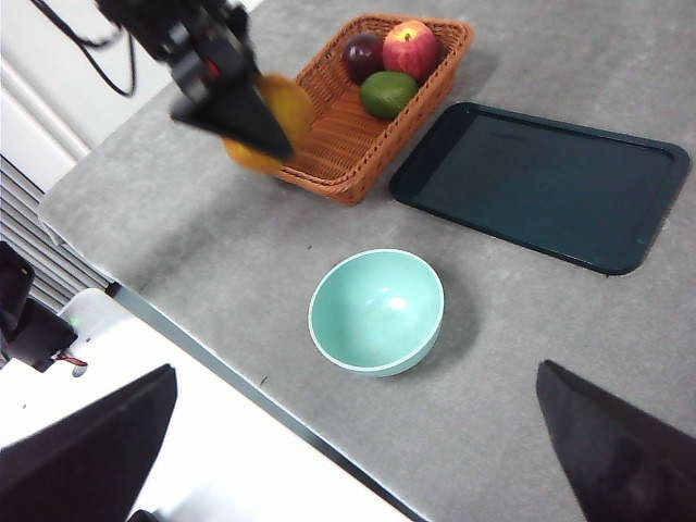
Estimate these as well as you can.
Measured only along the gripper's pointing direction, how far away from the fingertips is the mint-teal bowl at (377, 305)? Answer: 32.2 centimetres more.
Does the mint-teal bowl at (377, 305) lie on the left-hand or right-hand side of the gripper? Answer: Right for the mint-teal bowl at (377, 305).
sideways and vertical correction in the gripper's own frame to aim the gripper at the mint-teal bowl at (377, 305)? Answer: Shift 2.0 centimetres to the right and 14.1 centimetres down.
